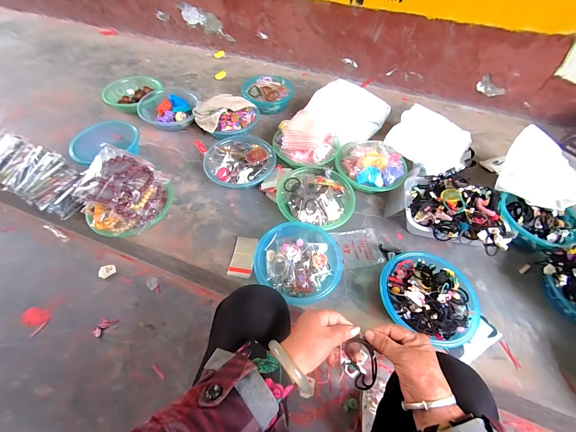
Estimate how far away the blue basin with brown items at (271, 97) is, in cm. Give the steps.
Edges: (241, 92), (294, 92)
Physical size ~ 24.0 cm
Apparent size = 294 - 241 = 53 px
Focal length ~ 250 px
Distance from the camera = focal length * physical size / apparent size = 250 * 24.0 / 53 = 113.2 cm
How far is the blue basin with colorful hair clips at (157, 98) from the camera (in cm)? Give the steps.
Edges: (137, 104), (197, 104)
Physical size ~ 24.6 cm
Apparent size = 197 - 137 = 60 px
Distance from the camera = focal length * physical size / apparent size = 250 * 24.6 / 60 = 102.5 cm
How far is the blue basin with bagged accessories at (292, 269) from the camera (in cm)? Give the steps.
Edges: (253, 264), (343, 264)
Physical size ~ 24.5 cm
Apparent size = 343 - 253 = 90 px
Distance from the camera = focal length * physical size / apparent size = 250 * 24.5 / 90 = 68.1 cm
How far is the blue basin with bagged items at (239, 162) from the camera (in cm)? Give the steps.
Edges: (202, 162), (276, 162)
Physical size ~ 25.9 cm
Apparent size = 276 - 202 = 74 px
Distance from the camera = focal length * physical size / apparent size = 250 * 25.9 / 74 = 87.5 cm
